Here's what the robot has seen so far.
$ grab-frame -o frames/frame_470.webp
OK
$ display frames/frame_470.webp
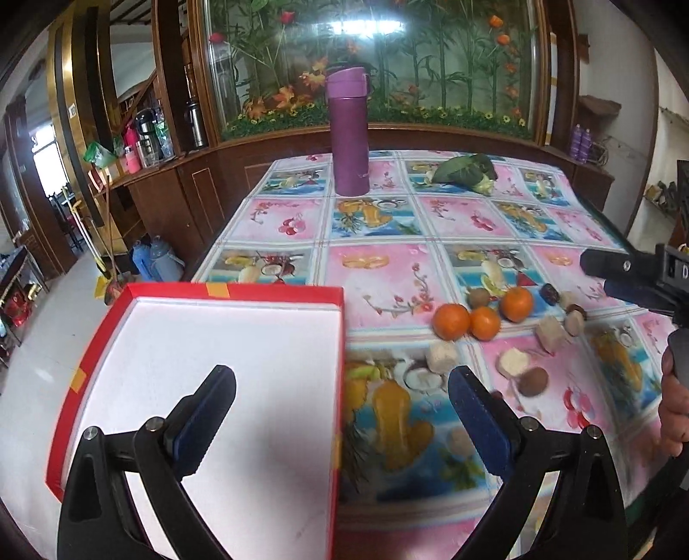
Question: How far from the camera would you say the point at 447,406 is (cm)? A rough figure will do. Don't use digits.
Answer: Eighteen centimetres.

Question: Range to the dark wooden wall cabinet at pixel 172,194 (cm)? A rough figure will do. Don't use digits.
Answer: One hundred eighteen centimetres.

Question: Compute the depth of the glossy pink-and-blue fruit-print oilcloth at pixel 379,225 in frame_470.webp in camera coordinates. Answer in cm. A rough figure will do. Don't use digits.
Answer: Thirty-seven centimetres.

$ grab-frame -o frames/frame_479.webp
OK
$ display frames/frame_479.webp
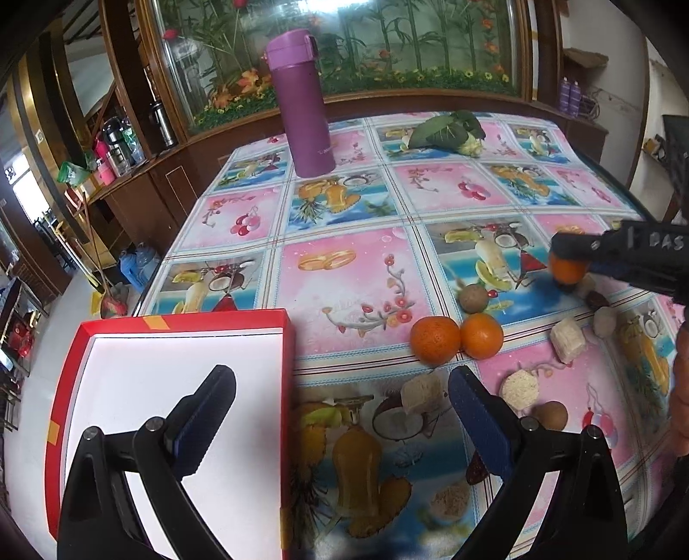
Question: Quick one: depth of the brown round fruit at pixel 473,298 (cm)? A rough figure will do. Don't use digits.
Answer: Eighteen centimetres.

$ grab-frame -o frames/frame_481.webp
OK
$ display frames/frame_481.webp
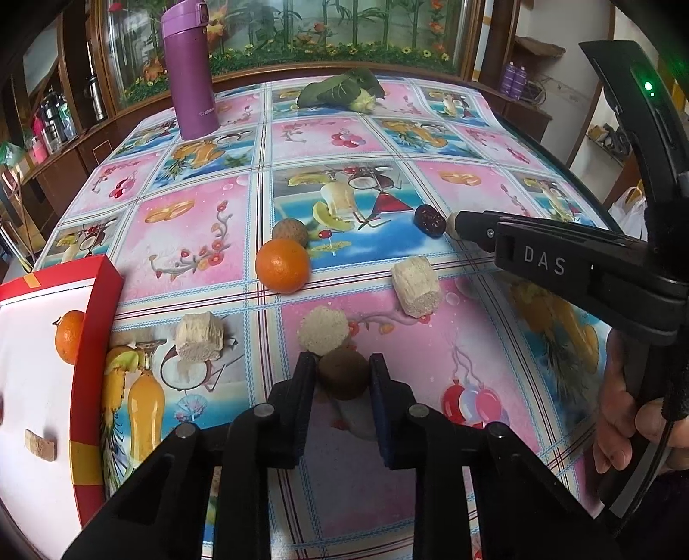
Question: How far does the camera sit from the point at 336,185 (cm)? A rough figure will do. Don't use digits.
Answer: Twenty-two centimetres.

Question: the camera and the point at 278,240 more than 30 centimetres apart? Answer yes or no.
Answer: No.

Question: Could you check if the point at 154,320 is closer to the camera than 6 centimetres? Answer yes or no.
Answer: No.

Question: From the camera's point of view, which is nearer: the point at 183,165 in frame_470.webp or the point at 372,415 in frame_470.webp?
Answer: The point at 372,415 in frame_470.webp.

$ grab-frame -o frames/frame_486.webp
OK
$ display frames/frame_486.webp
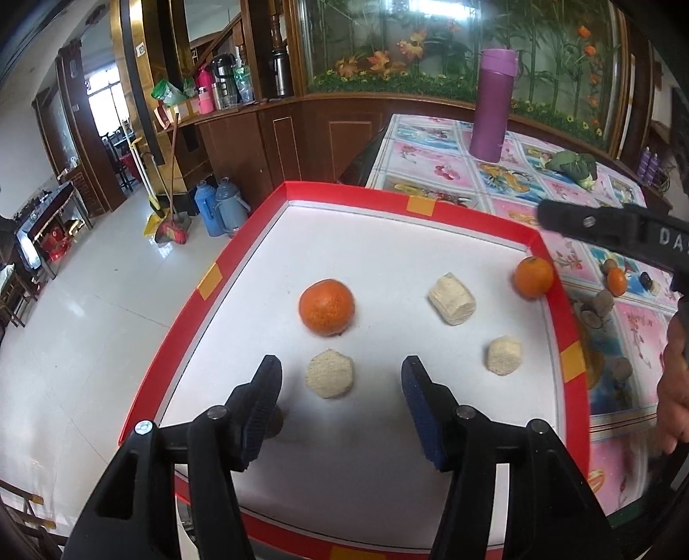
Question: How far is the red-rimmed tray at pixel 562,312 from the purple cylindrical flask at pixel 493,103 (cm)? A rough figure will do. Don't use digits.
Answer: Thirty-eight centimetres.

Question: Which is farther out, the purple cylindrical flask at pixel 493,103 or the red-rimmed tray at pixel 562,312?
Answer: The purple cylindrical flask.

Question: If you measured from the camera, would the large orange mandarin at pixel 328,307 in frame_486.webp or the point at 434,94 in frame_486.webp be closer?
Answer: The large orange mandarin at pixel 328,307 in frame_486.webp.

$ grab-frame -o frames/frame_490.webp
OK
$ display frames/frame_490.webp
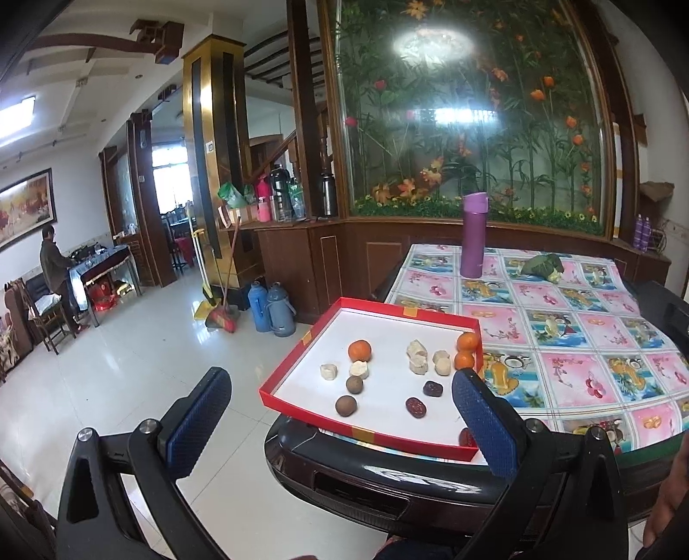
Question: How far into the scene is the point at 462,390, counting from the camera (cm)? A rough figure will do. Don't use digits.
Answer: Ten centimetres.

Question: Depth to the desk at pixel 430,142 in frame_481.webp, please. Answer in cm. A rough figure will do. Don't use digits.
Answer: Thirty centimetres.

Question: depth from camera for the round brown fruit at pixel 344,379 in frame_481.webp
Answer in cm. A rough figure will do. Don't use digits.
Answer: Eleven centimetres.

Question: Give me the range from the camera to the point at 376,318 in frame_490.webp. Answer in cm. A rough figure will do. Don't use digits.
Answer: Forty-nine centimetres.

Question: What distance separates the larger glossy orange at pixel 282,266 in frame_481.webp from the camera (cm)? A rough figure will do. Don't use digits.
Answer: Fourteen centimetres.

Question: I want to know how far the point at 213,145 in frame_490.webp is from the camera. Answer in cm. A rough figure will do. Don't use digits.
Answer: One hundred seventy-two centimetres.

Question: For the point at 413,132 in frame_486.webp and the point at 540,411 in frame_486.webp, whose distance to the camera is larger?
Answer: The point at 413,132 in frame_486.webp.

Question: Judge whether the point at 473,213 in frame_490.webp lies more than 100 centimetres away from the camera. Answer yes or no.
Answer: No.

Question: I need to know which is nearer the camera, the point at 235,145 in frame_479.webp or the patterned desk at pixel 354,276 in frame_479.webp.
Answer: The patterned desk at pixel 354,276 in frame_479.webp.

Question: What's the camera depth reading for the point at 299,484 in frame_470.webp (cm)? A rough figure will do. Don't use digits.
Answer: Fourteen centimetres.

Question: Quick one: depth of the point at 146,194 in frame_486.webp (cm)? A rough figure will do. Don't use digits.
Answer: Two hundred thirty-five centimetres.

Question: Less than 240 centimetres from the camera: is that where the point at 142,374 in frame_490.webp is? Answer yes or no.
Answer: Yes.

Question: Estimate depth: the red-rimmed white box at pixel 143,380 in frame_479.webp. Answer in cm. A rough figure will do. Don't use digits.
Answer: Seventeen centimetres.

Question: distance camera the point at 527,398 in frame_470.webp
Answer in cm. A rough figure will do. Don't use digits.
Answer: Seventeen centimetres.

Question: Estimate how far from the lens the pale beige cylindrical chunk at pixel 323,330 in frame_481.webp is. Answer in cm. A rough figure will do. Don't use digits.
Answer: Thirteen centimetres.

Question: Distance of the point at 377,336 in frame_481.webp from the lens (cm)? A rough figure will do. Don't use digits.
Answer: Fourteen centimetres.

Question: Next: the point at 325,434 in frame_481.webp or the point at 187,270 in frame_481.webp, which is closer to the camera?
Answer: The point at 325,434 in frame_481.webp.

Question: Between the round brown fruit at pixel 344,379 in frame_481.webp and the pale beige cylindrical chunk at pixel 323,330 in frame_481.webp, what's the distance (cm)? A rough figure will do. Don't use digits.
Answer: Three centimetres.

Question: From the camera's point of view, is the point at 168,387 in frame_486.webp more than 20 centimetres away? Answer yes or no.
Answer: No.

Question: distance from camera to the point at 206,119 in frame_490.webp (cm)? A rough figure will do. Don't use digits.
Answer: One hundred sixty-three centimetres.

